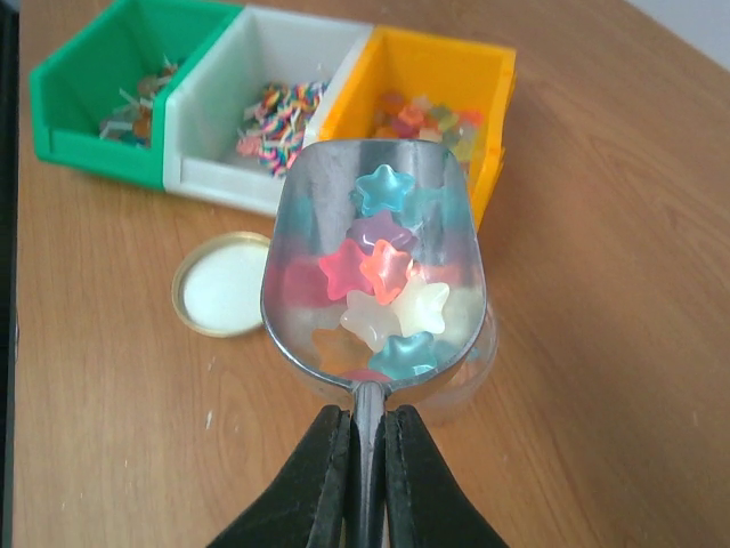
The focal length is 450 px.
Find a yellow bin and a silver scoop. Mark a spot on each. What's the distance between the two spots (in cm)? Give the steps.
Yellow bin: pixel (462, 74), depth ≈ 38.3 cm
Silver scoop: pixel (317, 208), depth ≈ 13.5 cm
Gap across the image ≈ 18.0 cm
Depth gap = 38.3 − 13.5 = 24.8 cm
Straight-line distance = √(gap across the image² + depth gap²) = √(18.0² + 24.8²) = 30.6 cm
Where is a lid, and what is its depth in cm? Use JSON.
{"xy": [219, 279], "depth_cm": 33.4}
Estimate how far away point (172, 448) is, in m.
0.27
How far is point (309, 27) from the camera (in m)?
0.38
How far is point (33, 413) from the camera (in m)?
0.28
